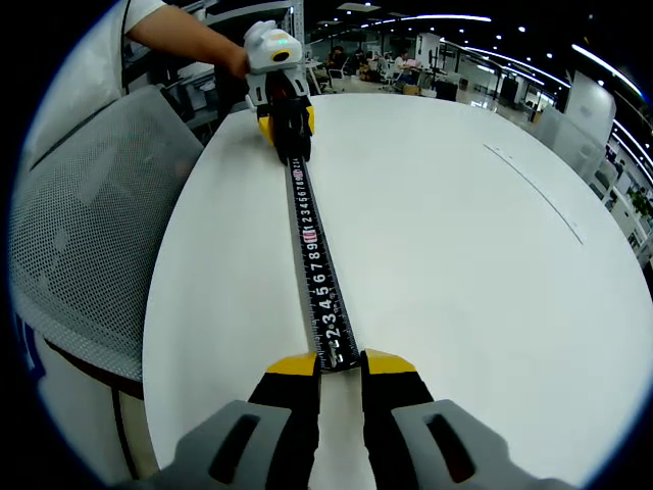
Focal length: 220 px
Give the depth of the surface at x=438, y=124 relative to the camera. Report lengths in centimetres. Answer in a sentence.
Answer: In camera coordinates, the surface at x=438, y=124 has a depth of 41.3 cm.
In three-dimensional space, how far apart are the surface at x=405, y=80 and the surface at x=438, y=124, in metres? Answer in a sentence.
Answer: The real-world distance between the surface at x=405, y=80 and the surface at x=438, y=124 is approximately 4.657 m.
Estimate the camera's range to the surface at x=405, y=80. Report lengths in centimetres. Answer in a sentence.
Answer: Looking through the camera, the surface at x=405, y=80 is about 339.1 cm away.
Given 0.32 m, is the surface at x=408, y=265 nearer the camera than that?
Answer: yes
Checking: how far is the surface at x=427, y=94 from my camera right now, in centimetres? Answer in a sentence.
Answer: In camera coordinates, the surface at x=427, y=94 has a depth of 326.7 cm.
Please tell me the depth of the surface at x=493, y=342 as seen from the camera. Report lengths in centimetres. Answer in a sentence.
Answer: The depth of the surface at x=493, y=342 is 12.3 cm.
